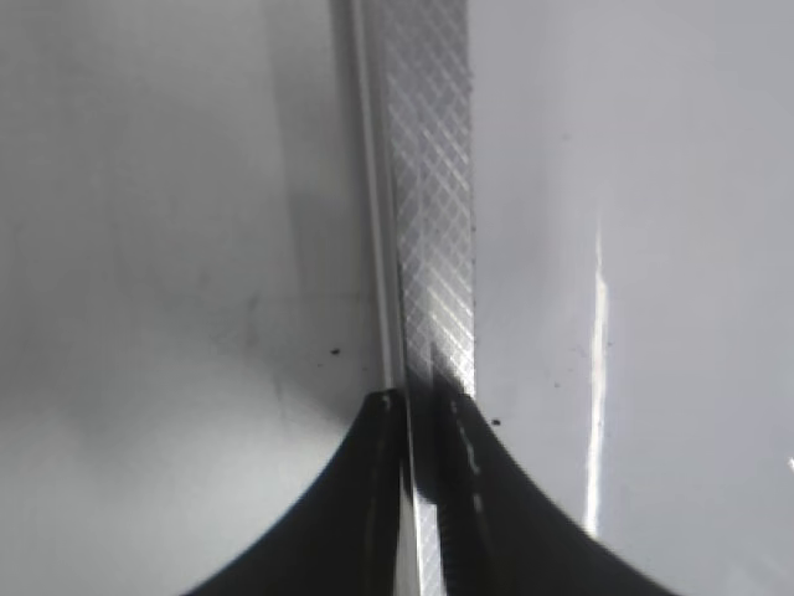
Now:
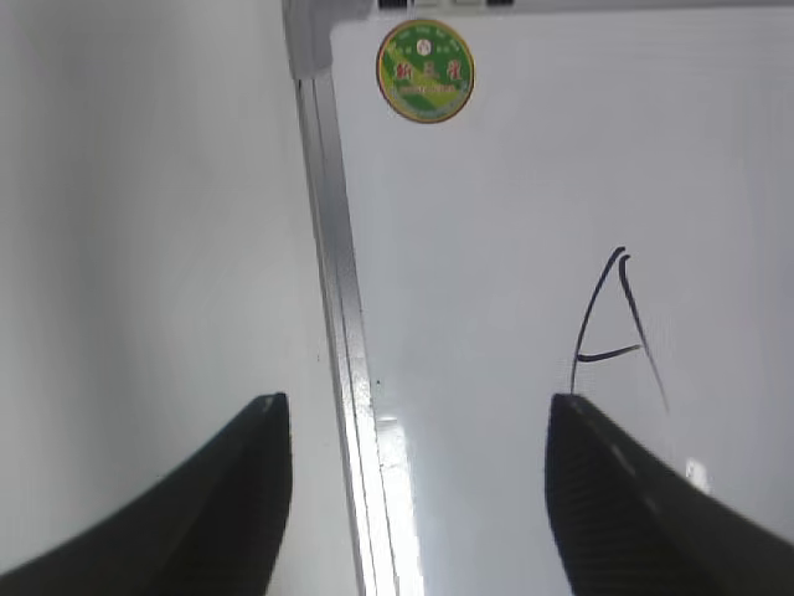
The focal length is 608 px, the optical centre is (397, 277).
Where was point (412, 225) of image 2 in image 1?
out of view
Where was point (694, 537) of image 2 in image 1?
on the gripper
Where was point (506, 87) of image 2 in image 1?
out of view
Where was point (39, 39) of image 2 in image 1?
out of view
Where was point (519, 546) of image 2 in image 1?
out of view
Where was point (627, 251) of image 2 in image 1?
out of view
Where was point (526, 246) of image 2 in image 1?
out of view
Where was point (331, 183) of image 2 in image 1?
out of view
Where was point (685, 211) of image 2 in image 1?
out of view
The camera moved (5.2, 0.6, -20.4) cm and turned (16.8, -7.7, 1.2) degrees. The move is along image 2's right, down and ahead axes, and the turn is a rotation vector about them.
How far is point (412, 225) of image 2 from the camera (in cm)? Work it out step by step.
Same point in image 1: out of view, so can't triangulate
Estimated depth: about 32.7 cm
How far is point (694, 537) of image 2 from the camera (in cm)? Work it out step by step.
Same point in image 1: it moves with the camera, so can't triangulate
Estimated depth: about 7.2 cm
